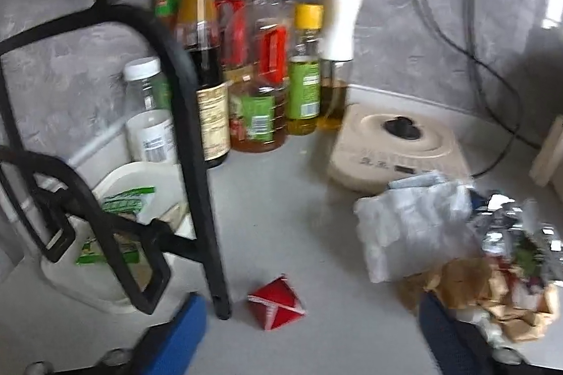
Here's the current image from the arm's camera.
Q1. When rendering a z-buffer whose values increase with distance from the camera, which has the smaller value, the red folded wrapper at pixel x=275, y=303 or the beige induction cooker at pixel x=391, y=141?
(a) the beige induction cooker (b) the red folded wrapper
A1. b

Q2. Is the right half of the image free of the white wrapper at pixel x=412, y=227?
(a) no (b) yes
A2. a

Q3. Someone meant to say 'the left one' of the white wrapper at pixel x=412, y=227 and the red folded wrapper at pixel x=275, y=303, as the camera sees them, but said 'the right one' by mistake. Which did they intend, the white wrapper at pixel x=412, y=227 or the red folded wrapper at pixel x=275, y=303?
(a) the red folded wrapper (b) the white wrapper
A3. a

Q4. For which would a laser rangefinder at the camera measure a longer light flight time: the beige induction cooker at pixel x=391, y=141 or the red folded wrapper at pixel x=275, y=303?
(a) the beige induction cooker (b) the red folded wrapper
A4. a

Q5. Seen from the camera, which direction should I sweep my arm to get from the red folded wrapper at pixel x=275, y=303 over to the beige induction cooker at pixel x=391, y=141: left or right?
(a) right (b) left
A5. a

